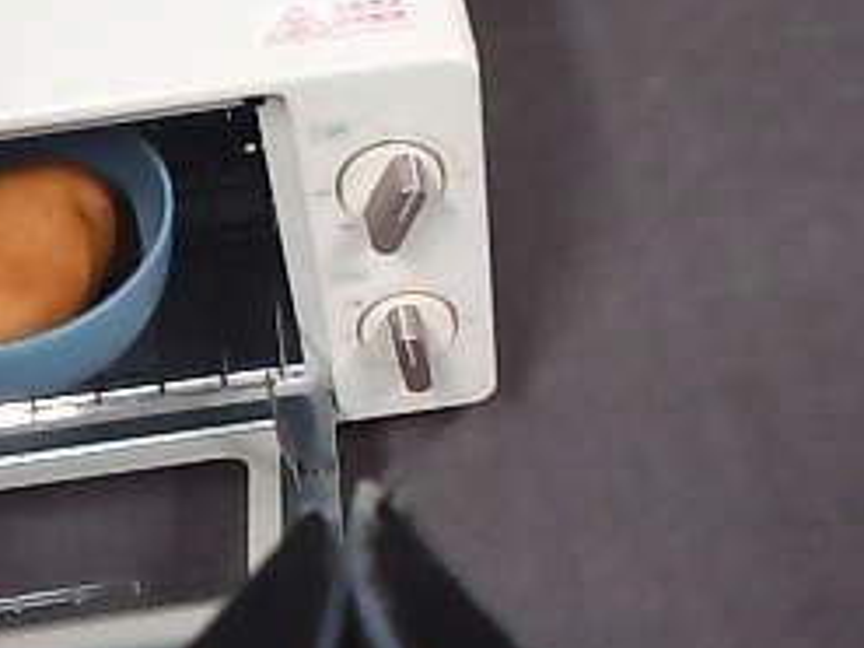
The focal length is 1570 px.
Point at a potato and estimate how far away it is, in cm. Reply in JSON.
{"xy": [19, 250], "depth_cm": 56.2}
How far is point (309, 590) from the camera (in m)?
0.111
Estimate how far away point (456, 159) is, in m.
0.533
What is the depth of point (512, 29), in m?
0.834
